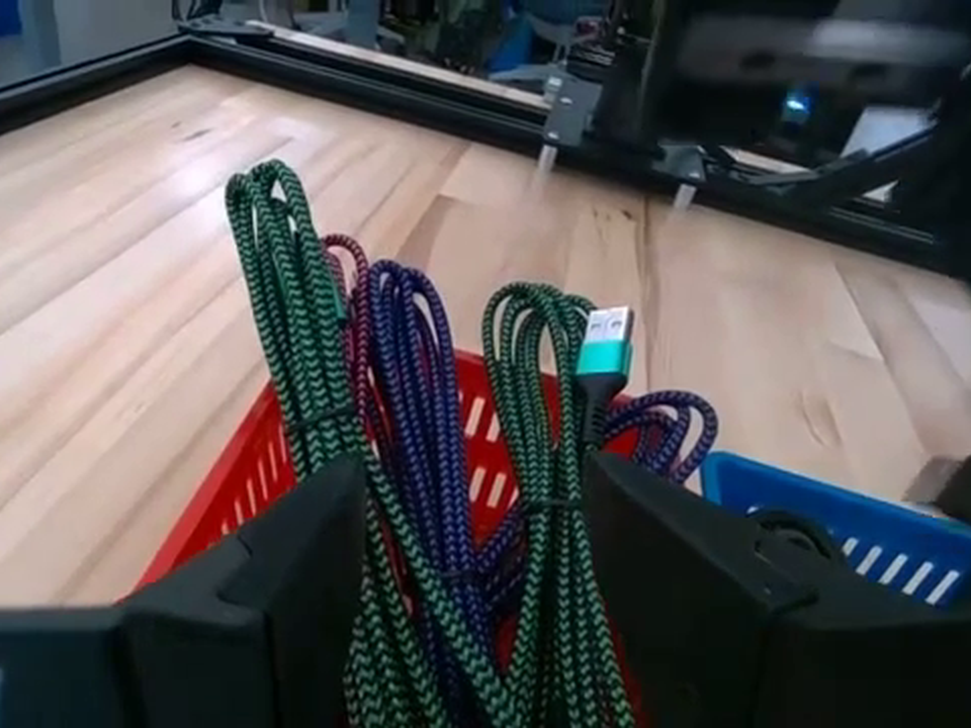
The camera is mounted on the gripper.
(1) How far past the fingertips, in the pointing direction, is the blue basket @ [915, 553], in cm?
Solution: About 5.6 cm
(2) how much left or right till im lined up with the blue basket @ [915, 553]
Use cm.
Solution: Right: 12.7 cm
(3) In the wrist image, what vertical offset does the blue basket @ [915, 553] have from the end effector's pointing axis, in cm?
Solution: Down: 5.4 cm
